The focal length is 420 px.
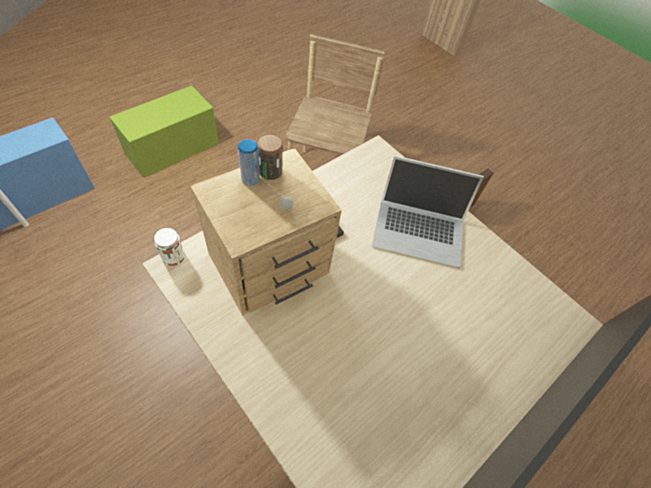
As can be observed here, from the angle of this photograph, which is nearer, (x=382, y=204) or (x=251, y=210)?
(x=251, y=210)

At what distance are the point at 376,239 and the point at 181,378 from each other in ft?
4.001

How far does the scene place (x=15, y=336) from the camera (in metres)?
2.098

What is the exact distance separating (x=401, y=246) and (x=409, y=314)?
0.265 m

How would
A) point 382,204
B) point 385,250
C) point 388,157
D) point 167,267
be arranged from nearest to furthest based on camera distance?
point 167,267
point 385,250
point 382,204
point 388,157

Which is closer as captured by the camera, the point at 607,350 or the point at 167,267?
the point at 607,350

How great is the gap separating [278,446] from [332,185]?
977 millimetres

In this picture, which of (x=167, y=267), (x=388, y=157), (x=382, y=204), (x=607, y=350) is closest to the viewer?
(x=607, y=350)

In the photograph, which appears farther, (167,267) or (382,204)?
(382,204)

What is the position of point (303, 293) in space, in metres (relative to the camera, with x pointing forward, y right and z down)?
(1.433, -0.073, 0.167)

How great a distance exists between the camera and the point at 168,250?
1.357 metres

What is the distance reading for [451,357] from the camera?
1.356 metres

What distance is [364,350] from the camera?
134.1 cm

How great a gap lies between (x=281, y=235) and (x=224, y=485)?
4.335 ft

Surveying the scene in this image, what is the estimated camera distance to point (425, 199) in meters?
1.629

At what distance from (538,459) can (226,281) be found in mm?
956

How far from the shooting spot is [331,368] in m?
1.300

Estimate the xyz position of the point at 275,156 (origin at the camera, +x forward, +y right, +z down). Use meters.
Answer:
(1.151, -0.136, -0.238)

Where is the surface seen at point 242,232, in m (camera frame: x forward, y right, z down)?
(1.121, -0.219, -0.031)

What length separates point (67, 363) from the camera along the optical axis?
2.050 metres

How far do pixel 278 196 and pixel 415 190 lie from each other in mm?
636

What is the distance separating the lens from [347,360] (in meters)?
1.319

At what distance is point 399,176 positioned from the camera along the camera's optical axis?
1588mm
